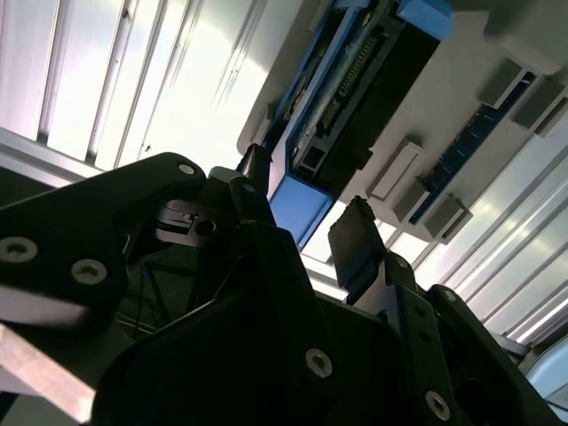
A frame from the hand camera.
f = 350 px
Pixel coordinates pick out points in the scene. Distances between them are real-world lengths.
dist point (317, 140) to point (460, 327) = 8 cm
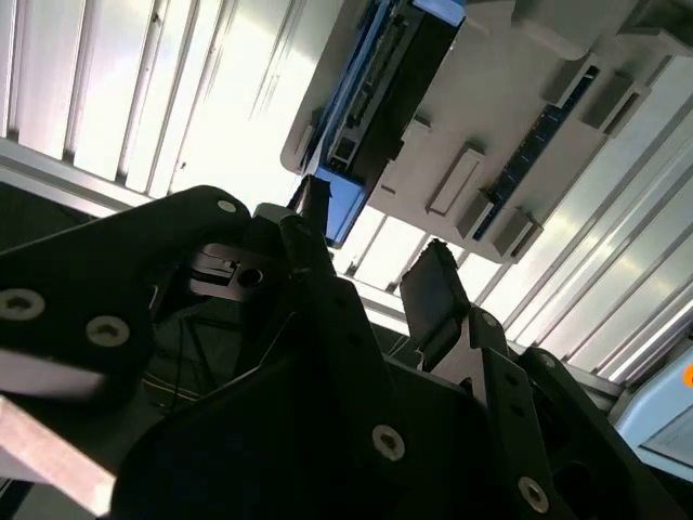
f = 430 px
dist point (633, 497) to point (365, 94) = 14 cm
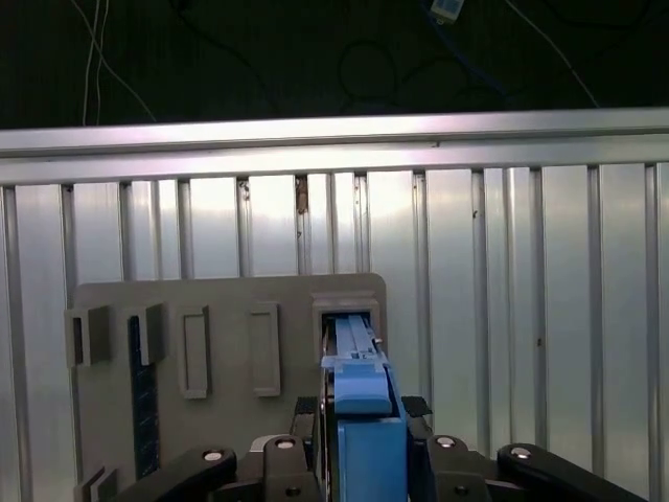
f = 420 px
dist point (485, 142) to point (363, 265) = 12 cm
